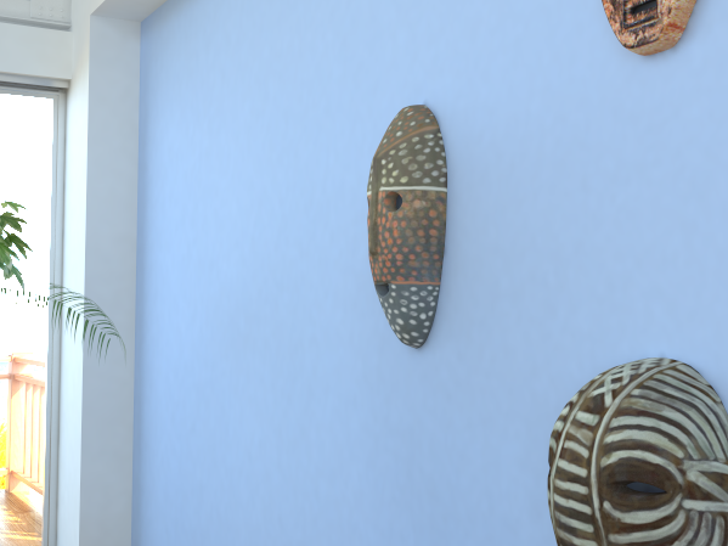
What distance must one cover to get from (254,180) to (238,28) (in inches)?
20.5

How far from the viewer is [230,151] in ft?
11.4

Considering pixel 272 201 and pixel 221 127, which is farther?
pixel 221 127

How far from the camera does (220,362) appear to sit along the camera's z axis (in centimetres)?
350

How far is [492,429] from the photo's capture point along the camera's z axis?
211cm

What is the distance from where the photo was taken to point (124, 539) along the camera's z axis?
4338 millimetres

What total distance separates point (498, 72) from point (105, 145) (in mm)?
2584

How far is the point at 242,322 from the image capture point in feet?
10.9

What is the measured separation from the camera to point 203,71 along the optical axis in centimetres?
372

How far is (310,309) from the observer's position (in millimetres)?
2891

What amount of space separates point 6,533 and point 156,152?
170 cm

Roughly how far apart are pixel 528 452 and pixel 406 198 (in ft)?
1.99

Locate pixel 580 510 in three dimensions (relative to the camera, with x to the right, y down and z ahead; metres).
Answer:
(0.32, 0.35, 1.58)

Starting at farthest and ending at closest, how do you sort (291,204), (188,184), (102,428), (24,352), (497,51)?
(24,352)
(102,428)
(188,184)
(291,204)
(497,51)

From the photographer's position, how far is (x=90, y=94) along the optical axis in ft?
14.2

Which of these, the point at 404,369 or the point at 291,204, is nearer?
the point at 404,369

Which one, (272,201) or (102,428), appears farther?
(102,428)

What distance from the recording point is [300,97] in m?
2.99

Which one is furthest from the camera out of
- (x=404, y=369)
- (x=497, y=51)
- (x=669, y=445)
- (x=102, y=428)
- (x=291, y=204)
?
(x=102, y=428)

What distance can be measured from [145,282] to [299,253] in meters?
1.48

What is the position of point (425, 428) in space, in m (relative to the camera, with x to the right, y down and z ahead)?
(0.13, 0.34, 2.34)

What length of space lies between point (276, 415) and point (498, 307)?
1152mm

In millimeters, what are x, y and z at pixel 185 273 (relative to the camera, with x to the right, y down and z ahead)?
(-624, -1, 3841)
